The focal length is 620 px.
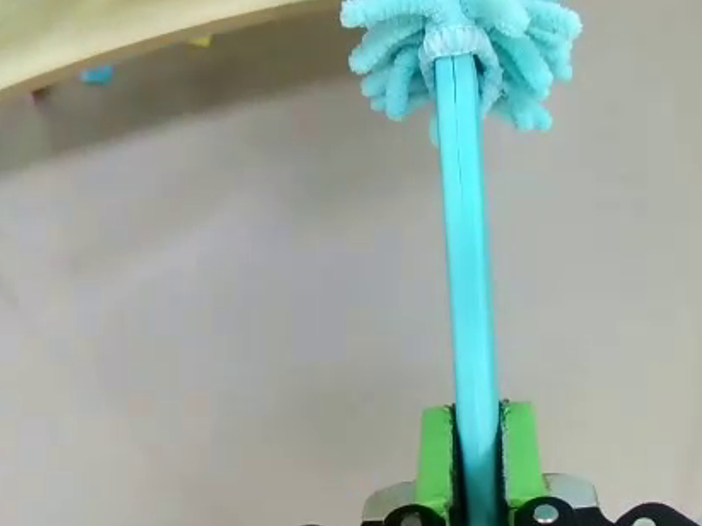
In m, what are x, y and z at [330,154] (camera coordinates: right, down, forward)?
(-0.015, -0.075, 0.425)

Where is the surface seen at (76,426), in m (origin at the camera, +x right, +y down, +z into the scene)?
(-0.194, 0.112, 0.395)

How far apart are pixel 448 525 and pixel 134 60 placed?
40.4 cm

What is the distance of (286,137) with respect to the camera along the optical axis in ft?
1.389

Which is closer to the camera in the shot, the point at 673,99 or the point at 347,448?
the point at 347,448

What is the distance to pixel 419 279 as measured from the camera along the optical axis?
0.425m

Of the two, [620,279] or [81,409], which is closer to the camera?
[81,409]

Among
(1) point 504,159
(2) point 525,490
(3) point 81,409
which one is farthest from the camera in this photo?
(1) point 504,159

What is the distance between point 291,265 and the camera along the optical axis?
0.418 metres

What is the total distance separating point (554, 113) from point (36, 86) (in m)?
0.356

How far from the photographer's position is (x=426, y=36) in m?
0.129

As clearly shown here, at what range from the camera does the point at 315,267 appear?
1.375 ft

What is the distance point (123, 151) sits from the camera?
412 mm

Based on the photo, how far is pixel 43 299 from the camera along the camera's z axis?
39.9 cm

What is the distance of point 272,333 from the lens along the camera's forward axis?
413mm

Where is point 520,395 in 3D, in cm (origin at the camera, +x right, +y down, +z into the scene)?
(12.0, 9.6, 42.7)

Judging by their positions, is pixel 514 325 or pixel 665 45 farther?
pixel 665 45

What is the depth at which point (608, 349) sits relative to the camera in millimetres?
436

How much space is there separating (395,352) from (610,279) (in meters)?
0.173

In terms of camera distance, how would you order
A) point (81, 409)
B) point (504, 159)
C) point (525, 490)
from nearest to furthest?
1. point (525, 490)
2. point (81, 409)
3. point (504, 159)

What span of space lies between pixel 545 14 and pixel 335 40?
32.2 centimetres

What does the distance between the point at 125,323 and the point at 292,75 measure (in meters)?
0.207

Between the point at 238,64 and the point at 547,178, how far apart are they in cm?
24.1
